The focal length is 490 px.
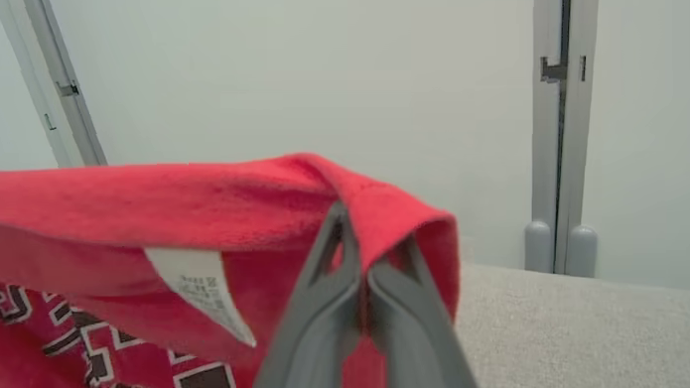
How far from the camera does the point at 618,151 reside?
684 mm

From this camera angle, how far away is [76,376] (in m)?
0.26

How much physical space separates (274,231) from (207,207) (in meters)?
0.02

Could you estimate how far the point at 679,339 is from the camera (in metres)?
0.37

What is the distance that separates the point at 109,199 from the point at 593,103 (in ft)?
2.23

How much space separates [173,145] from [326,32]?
1.492 feet

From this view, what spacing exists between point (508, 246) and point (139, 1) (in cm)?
81.6

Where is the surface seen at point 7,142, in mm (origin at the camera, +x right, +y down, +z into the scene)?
(-651, -100, 933)

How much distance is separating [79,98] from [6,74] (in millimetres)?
189

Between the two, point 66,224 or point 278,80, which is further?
point 278,80

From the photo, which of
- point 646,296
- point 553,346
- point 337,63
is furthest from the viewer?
point 337,63

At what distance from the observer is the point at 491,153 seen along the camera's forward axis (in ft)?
2.52

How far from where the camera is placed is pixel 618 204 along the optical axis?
0.71 meters

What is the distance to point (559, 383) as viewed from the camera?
1.111ft

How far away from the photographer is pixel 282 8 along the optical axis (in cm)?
80.6

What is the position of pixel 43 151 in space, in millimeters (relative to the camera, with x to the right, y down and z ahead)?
(-623, -88, 1003)

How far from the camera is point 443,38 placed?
0.72m

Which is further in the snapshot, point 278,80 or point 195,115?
point 195,115

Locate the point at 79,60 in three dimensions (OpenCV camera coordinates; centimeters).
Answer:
(-58.1, -29.4, 105.6)

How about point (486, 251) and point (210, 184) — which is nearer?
point (210, 184)

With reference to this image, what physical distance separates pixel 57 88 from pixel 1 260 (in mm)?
1024

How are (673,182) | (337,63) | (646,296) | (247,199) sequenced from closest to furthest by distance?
(247,199)
(646,296)
(673,182)
(337,63)

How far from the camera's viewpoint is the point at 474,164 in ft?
2.58
